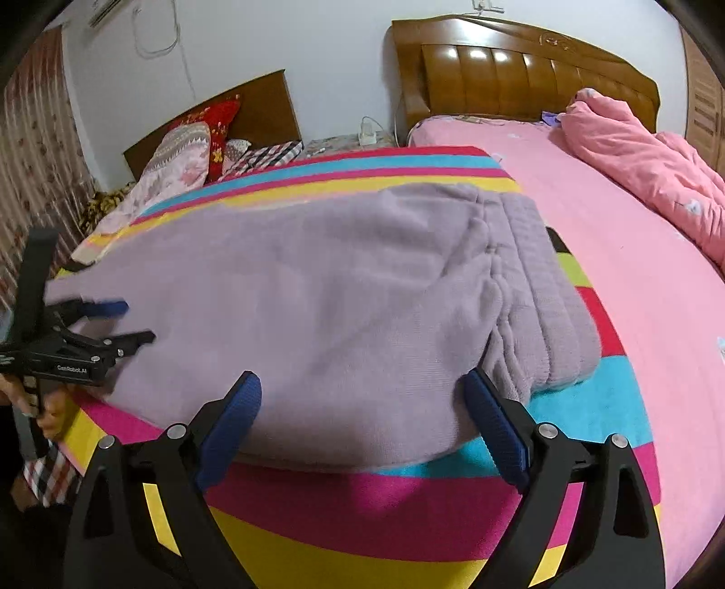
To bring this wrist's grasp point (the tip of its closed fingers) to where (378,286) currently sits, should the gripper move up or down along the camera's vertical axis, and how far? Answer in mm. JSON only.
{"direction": "up", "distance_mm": 45}

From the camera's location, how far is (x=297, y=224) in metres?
0.229

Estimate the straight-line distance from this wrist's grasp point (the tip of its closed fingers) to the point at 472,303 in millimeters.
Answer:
65

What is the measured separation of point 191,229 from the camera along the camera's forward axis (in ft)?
0.968

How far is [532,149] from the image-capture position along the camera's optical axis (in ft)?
2.241

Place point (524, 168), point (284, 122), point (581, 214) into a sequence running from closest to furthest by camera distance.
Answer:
point (581, 214), point (524, 168), point (284, 122)

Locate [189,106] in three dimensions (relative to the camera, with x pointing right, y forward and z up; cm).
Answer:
(-112.1, 119.6, 124.1)

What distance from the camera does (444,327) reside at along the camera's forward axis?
13.0 cm

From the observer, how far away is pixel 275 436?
11.3cm

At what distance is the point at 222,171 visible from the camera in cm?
117.9

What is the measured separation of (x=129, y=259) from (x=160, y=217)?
20.9 centimetres

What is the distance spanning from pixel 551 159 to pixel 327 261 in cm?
81.3

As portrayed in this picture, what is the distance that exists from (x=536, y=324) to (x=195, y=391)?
0.195m

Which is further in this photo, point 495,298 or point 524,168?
point 524,168

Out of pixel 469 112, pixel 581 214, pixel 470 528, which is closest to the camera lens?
pixel 470 528

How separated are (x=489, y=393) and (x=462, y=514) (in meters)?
0.062

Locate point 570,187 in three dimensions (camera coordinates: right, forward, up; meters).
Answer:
(0.481, 0.484, 0.266)

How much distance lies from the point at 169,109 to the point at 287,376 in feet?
6.901

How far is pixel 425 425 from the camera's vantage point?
10.7 cm

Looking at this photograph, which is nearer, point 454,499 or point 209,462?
point 209,462

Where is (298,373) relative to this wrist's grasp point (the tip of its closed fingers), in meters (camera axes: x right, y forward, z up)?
(-0.035, 0.007, 0.000)

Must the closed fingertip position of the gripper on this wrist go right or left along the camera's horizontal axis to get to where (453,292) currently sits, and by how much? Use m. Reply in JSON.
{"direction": "right", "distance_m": 0.045}

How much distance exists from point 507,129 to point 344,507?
1240mm

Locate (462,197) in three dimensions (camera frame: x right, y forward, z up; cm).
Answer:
(7.9, 20.5, 8.3)

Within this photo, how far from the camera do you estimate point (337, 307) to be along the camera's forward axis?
0.163m

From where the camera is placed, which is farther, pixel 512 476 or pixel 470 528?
pixel 470 528

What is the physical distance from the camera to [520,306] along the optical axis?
0.133 m
